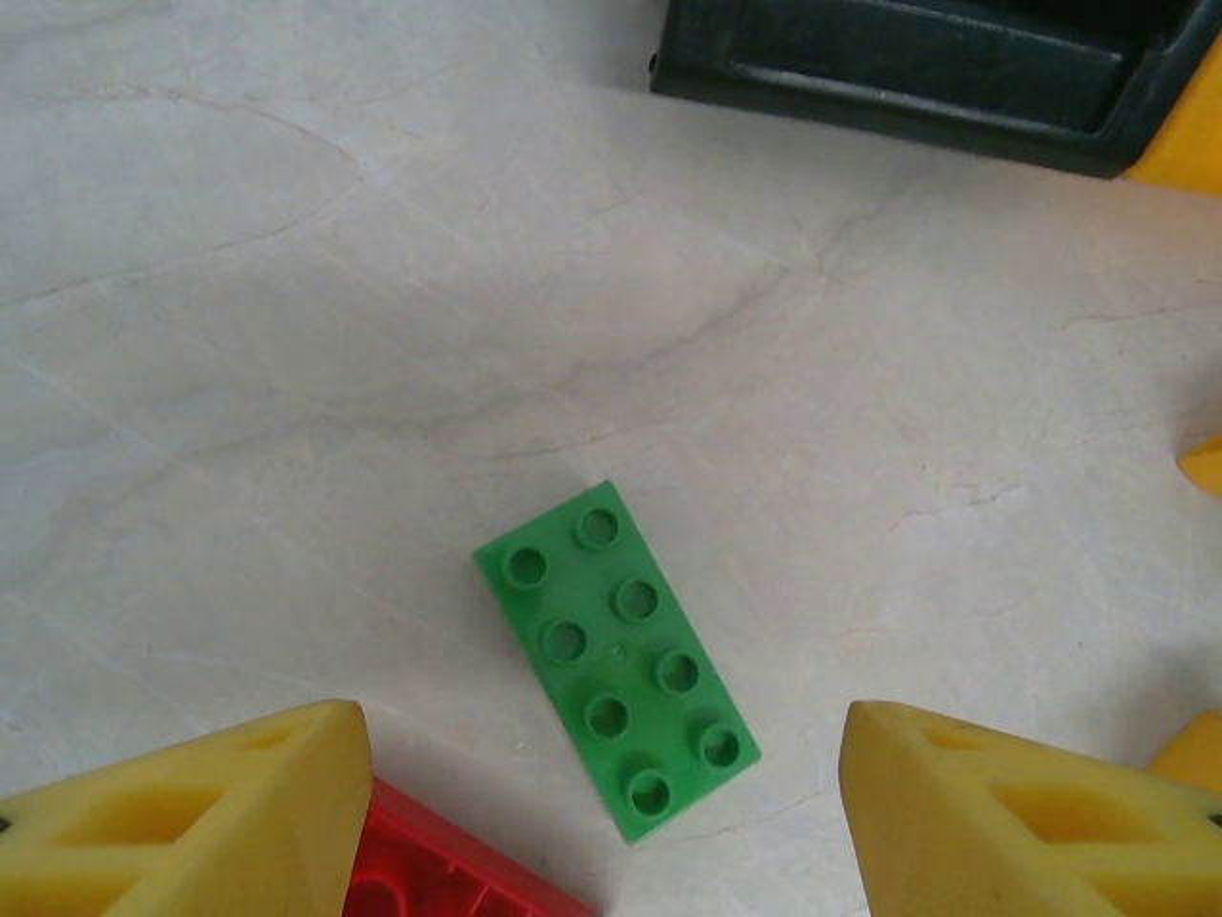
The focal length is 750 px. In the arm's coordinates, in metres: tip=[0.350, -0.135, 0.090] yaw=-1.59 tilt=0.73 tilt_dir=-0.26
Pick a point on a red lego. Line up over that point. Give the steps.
Red lego: at (422, 868)
Where the gripper would land: (549, 712)
Offset right in the image ≈ -0.021 m
Offset up in the image ≈ -0.026 m
Image right, in the arm's axes = (cos(yaw), sin(yaw)) = (cos(-1.59), sin(-1.59)) = (-0.019, -1.000)
Image up, in the arm's axes = (-sin(yaw), cos(yaw)) = (1.000, -0.019)
Move = offset right × image right + offset up × image up = -0.021 × (-0.019, -1.000) + (-0.026) × (1.000, -0.019) = (-0.026, 0.021) m
New position = tip + move = (0.350, -0.135) + (-0.026, 0.021) = (0.324, -0.114) m
Length of the move = √((-0.026)² + 0.021²) = 0.033 m
Lined up already (within 0.02 m)? 0.033 ≥ 0.02, so no
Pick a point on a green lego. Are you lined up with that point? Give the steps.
Green lego: at (646, 711)
Where the gripper would land: (549, 712)
Offset right in the image ≈ 0.019 m
Offset up in the image ≈ 0.000 m
Image right, in the arm's axes = (cos(yaw), sin(yaw)) = (cos(-1.59), sin(-1.59)) = (-0.019, -1.000)
Image up, in the arm's axes = (-sin(yaw), cos(yaw)) = (1.000, -0.019)
Move = offset right × image right + offset up × image up = 0.019 × (-0.019, -1.000) + 0.000 × (1.000, -0.019) = (0.000, -0.019) m
New position = tip + move = (0.350, -0.135) + (0.000, -0.019) = (0.350, -0.154) m
Length of the move = √(0.000² + (-0.019)²) = 0.019 m
Lined up (within 0.02 m)? 0.019 < 0.02, so yes
